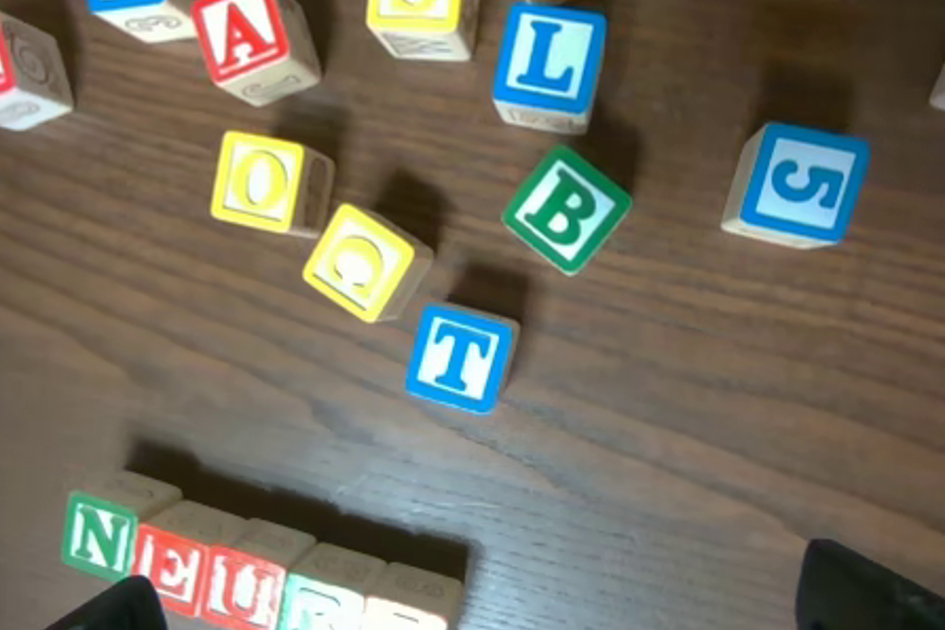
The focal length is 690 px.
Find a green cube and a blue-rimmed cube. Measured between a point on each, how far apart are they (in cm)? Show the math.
Green cube: pixel (565, 212), depth ≈ 21.2 cm
Blue-rimmed cube: pixel (800, 165), depth ≈ 19.8 cm
Difference across the image ≈ 6.7 cm
Depth difference = 21.2 - 19.8 = 1.4 cm
Total distance = sqrt(difference across the image^2 + depth difference^2) = sqrt(6.7^2 + 1.4^2) = 6.8 cm
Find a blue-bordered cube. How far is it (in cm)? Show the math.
Pixel: (468, 339)
Opposite edges: (449, 404), (472, 312)
Span in pixels = sqrt((472 - 449)^2 + (404 - 312)^2) = 95 px
Physical span ≈ 3.1 cm
Distance from the camera = focal length * physical span / span in pixels = 690 * 3.1 / 95 = 22.5 cm
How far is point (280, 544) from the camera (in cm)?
25.9
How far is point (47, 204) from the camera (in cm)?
27.9
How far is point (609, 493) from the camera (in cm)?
24.9
